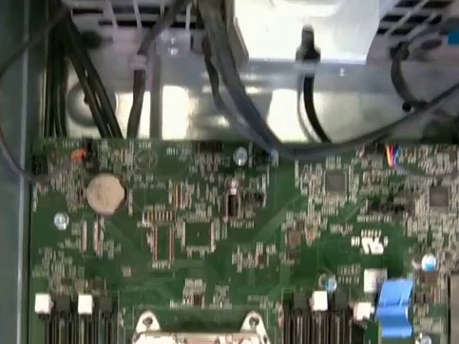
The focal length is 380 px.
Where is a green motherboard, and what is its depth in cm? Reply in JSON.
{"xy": [225, 244], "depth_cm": 20.1}
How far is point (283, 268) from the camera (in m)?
0.201
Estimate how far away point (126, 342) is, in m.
0.197
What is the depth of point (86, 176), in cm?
20.0
